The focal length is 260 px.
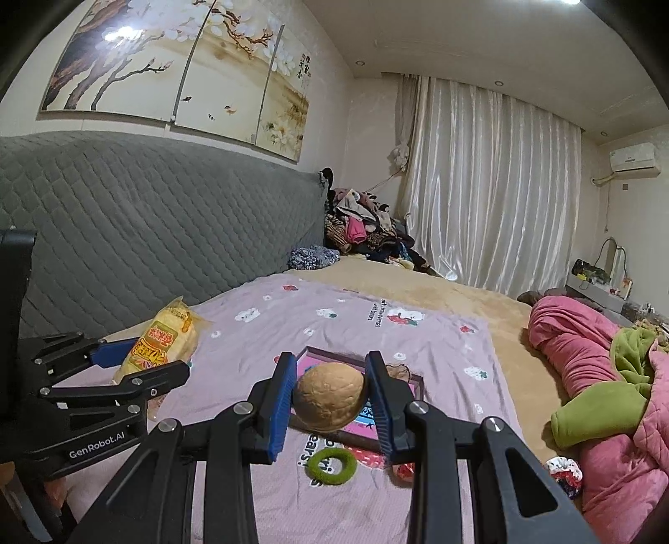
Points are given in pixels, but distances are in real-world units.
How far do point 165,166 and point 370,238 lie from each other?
1.64m

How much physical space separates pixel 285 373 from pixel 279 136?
180.9 centimetres

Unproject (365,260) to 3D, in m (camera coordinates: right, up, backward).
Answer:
(0.242, 0.236, -1.856)

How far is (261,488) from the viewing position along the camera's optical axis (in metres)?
0.29

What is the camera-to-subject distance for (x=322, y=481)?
319 millimetres

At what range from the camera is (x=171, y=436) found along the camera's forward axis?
0.06 m

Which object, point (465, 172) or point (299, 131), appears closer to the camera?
point (299, 131)

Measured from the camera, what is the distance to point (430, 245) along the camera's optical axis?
2.51 m

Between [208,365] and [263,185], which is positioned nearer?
[208,365]

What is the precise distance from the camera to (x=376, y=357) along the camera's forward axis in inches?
4.41

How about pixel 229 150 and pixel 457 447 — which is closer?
pixel 457 447

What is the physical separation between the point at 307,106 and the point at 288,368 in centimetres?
221.5

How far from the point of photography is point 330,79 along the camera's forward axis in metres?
1.89

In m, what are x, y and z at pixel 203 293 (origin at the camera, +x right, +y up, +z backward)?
(-0.494, -0.005, -0.899)

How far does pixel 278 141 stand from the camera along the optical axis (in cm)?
150.5

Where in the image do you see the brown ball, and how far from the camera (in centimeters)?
(330, 396), 10.0 centimeters

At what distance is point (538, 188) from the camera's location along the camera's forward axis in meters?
2.00

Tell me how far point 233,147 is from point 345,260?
1.06 m
